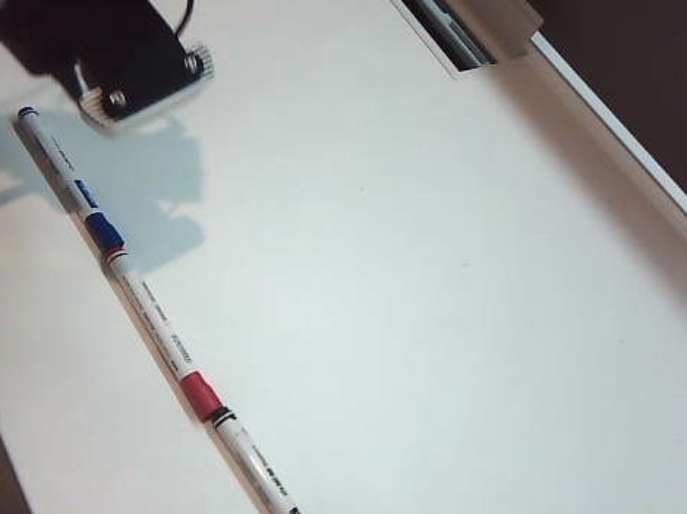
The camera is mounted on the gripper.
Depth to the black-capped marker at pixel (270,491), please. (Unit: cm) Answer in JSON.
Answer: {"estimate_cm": 42.4}
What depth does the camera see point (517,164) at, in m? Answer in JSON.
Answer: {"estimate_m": 0.714}
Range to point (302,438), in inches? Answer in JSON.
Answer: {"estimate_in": 18.3}
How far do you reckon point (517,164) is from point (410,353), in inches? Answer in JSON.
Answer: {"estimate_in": 11.0}
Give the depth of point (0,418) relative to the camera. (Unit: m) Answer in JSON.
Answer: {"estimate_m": 0.403}
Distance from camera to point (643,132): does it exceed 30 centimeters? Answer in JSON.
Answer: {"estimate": true}
